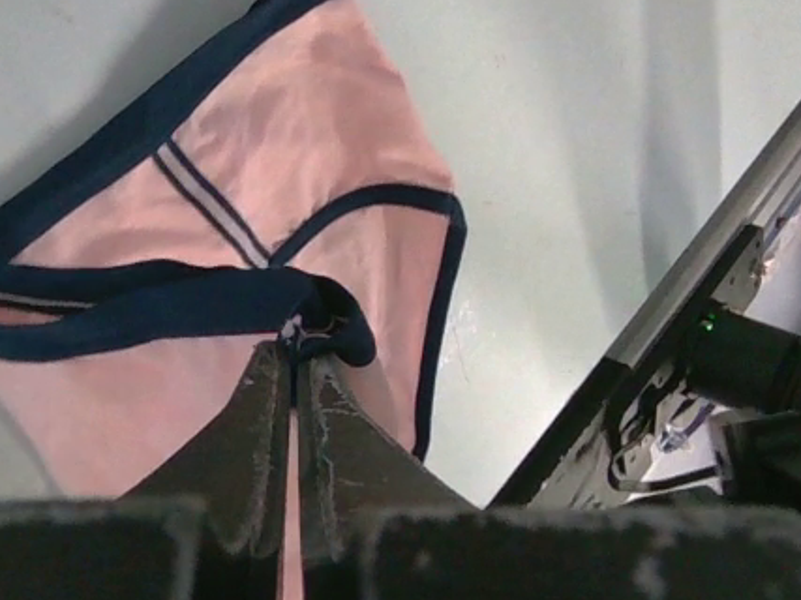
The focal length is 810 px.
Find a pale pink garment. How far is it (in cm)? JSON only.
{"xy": [252, 190], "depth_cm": 25.5}
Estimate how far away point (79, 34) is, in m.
0.206
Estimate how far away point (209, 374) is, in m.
0.252
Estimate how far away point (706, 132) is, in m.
0.492
